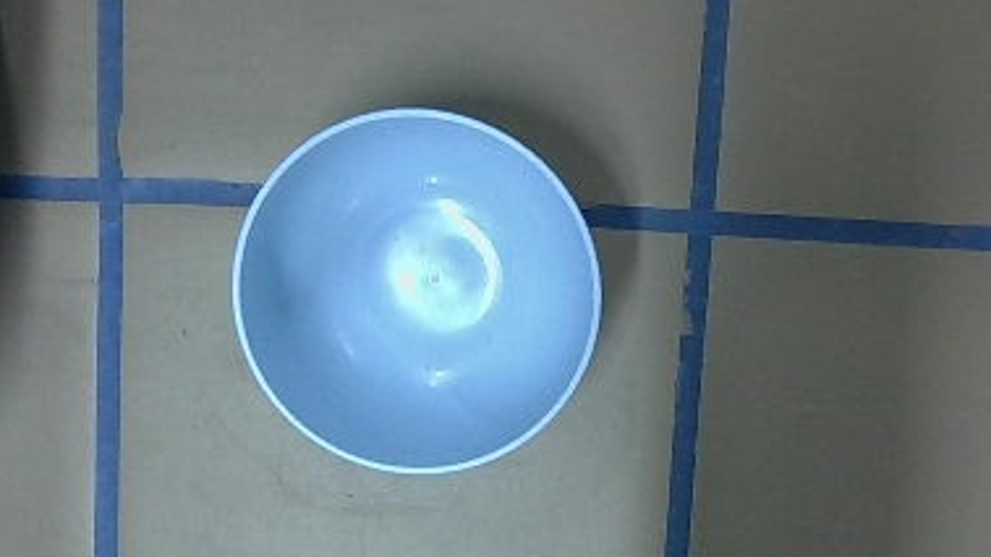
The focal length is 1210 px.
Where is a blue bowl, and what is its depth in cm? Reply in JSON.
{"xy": [414, 275], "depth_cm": 49.3}
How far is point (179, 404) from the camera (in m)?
0.505
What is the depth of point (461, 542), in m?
0.510
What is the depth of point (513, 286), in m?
0.488
